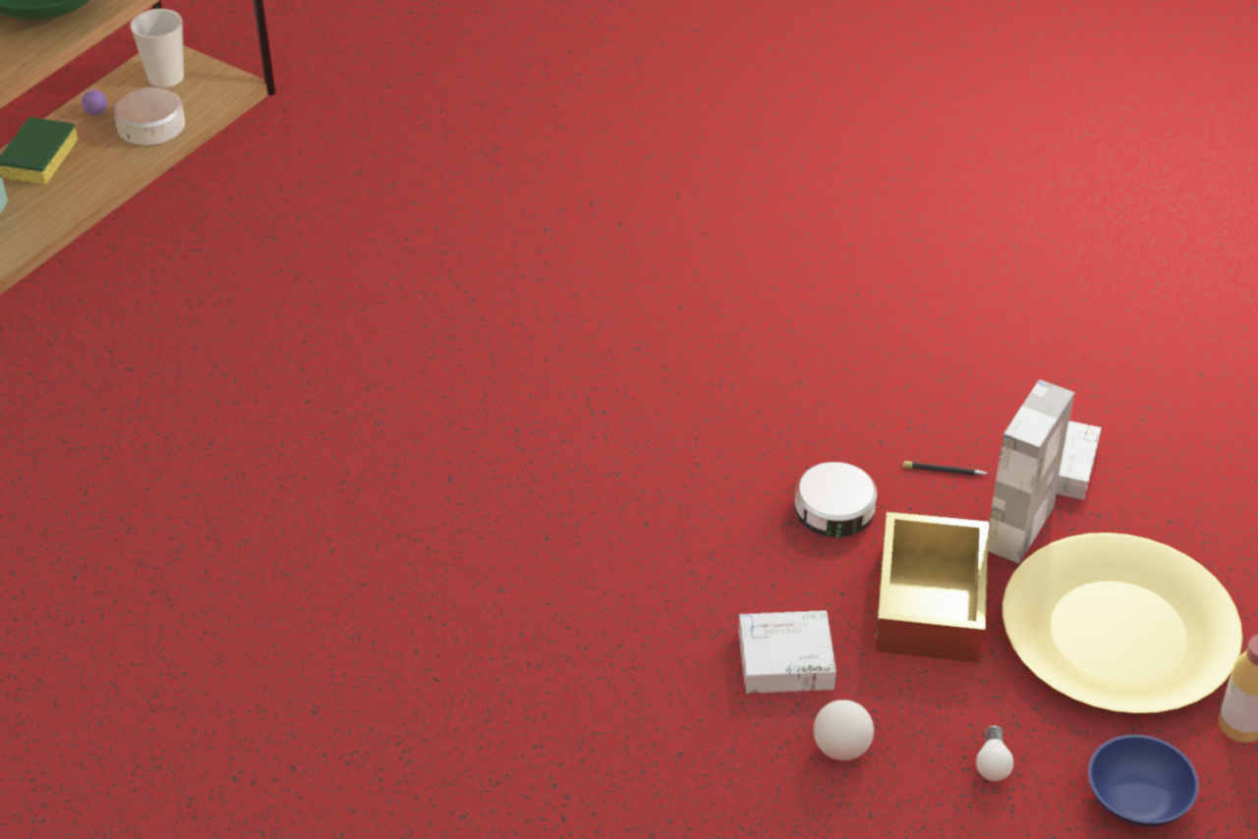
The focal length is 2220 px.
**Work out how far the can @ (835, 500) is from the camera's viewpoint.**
7.6 ft

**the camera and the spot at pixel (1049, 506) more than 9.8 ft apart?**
no

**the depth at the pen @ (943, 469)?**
7.9 ft

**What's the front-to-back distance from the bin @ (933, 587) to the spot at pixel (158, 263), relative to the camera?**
1.3 ft

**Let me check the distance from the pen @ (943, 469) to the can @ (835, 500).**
0.5 ft

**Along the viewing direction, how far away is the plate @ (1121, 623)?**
7.3 ft

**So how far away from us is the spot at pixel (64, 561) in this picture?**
7.6 ft

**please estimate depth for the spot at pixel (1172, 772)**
6.9 ft

